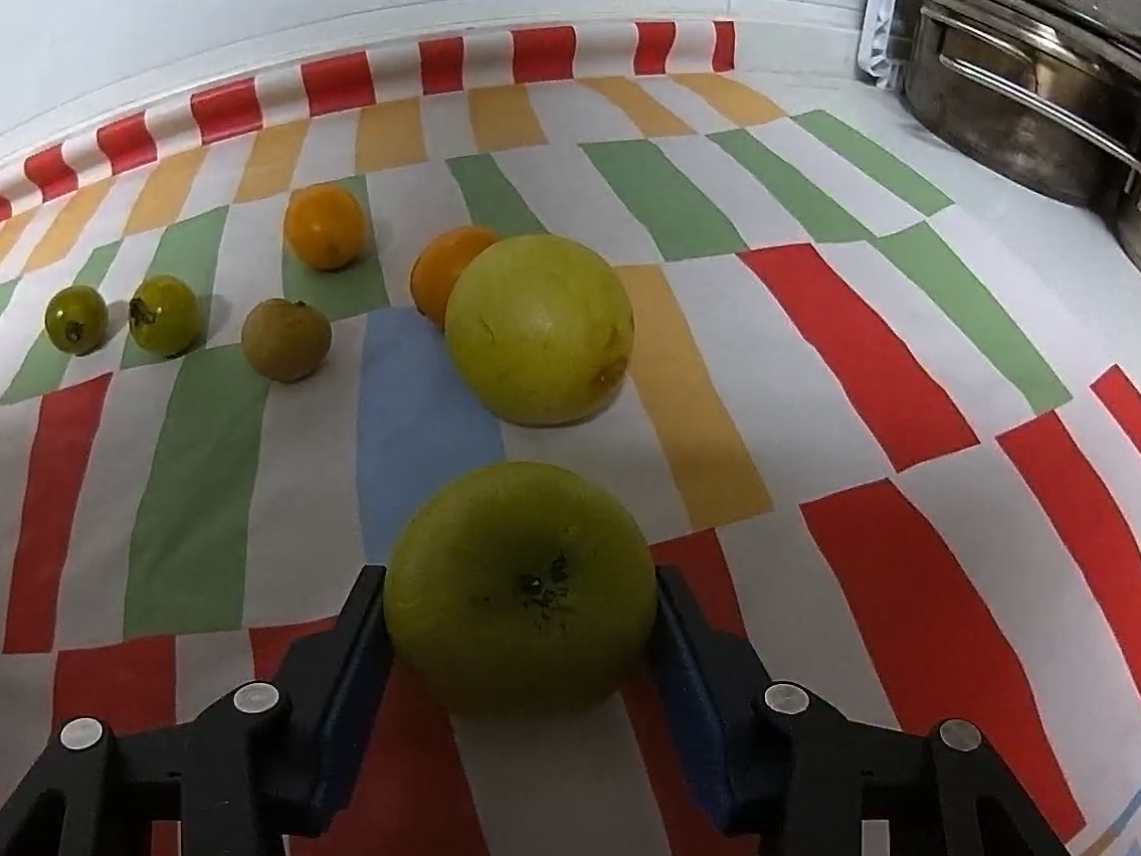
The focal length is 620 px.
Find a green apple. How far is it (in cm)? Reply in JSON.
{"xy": [519, 593], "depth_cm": 9.1}
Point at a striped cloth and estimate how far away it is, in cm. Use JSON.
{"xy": [888, 458], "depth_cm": 15.8}
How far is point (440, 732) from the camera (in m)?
0.116
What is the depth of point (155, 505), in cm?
15.6
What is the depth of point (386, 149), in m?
0.306
